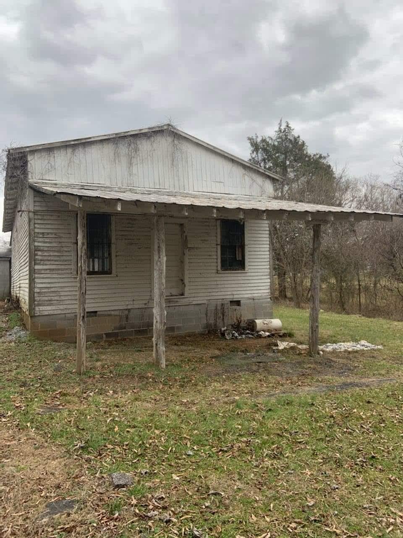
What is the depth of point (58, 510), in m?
2.758
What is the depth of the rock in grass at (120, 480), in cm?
311.9
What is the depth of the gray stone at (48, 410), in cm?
460.9
